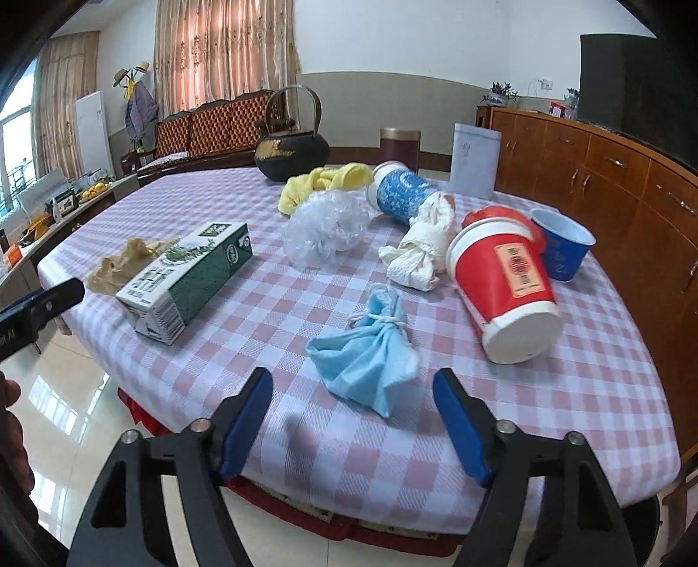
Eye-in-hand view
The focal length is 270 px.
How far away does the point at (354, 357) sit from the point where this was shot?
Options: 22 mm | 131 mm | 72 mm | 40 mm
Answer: 131 mm
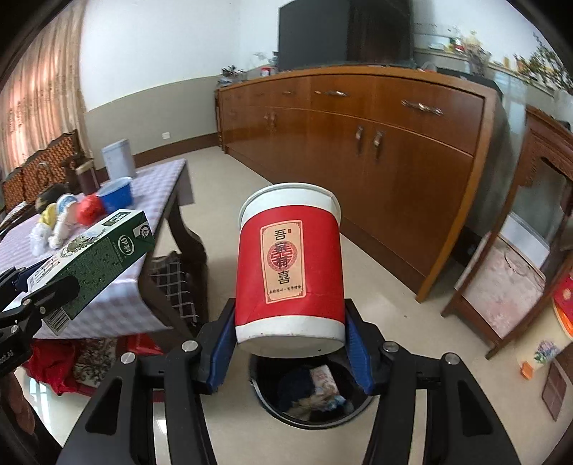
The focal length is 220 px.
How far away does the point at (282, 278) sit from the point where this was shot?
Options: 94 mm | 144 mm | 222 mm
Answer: 94 mm
